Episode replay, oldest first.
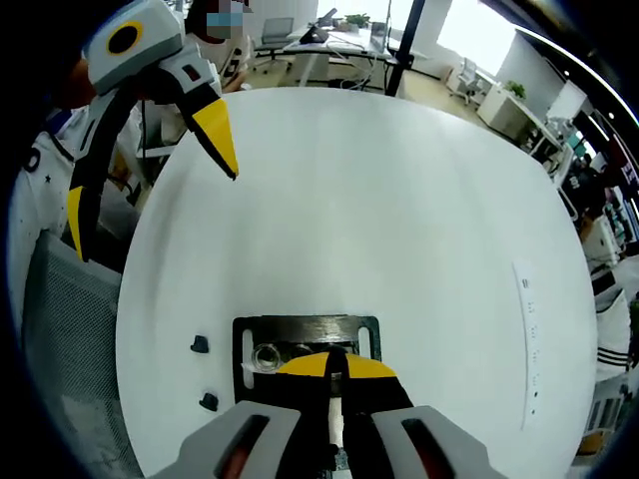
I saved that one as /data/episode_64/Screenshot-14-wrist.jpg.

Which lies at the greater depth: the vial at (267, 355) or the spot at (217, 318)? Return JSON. {"value": "spot at (217, 318)"}
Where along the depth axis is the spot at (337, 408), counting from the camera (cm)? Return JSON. {"value_cm": 15.3}
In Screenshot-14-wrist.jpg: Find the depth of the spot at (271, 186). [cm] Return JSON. {"value_cm": 25.3}
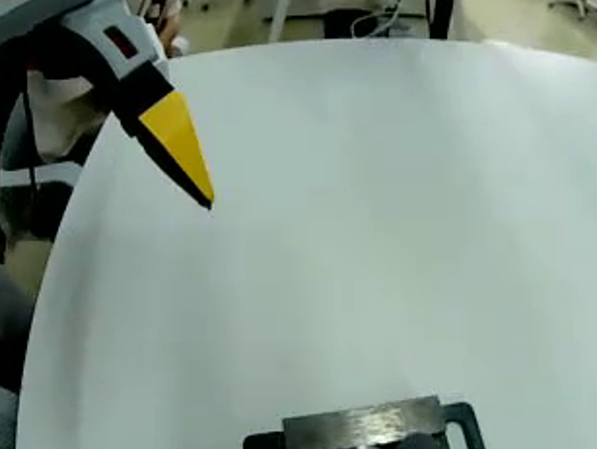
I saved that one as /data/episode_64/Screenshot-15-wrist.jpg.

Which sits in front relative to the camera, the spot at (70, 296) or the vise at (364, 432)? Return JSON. {"value": "vise at (364, 432)"}
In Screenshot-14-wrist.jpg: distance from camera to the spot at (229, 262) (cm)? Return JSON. {"value_cm": 20.7}
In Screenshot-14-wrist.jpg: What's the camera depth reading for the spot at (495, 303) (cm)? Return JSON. {"value_cm": 22.1}
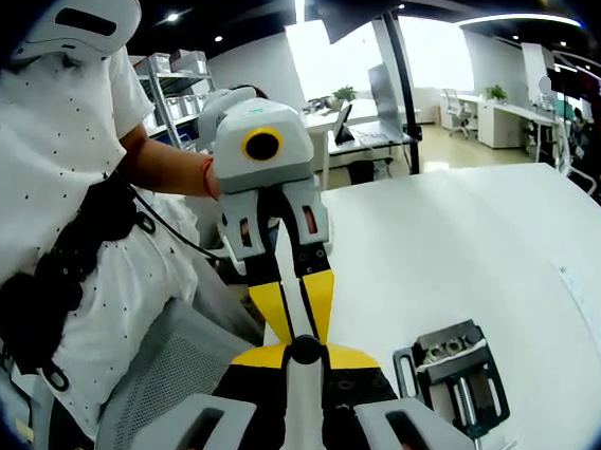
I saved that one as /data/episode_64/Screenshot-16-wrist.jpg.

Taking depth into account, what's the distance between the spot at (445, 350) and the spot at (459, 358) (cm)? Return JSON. {"value_cm": 2.2}
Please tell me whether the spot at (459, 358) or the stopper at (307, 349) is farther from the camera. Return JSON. {"value": "spot at (459, 358)"}
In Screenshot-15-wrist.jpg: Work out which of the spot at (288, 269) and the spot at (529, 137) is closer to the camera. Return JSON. {"value": "spot at (288, 269)"}
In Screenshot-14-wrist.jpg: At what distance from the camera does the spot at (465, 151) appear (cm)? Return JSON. {"value_cm": 35.8}
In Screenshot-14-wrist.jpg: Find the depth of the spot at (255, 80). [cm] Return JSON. {"value_cm": 192.0}
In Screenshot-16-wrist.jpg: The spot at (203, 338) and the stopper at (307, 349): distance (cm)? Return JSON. {"value_cm": 21.6}
